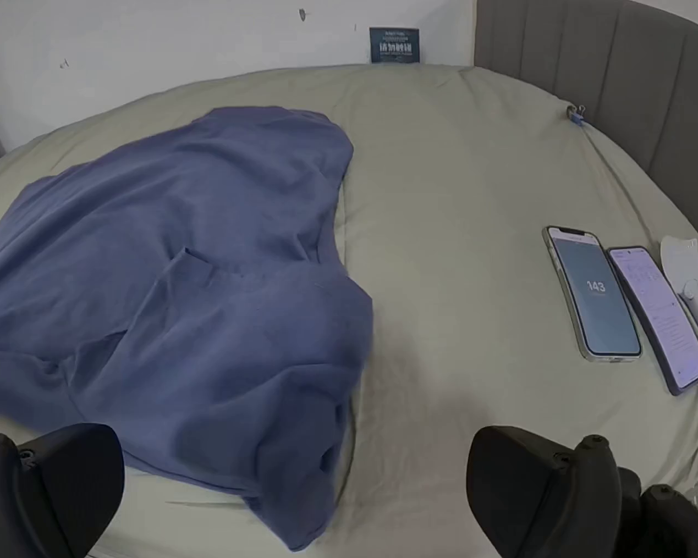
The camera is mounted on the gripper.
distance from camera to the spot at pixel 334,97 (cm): 54
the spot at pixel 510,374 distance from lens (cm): 19
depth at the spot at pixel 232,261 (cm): 24
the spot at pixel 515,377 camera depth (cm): 19
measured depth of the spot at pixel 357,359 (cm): 19
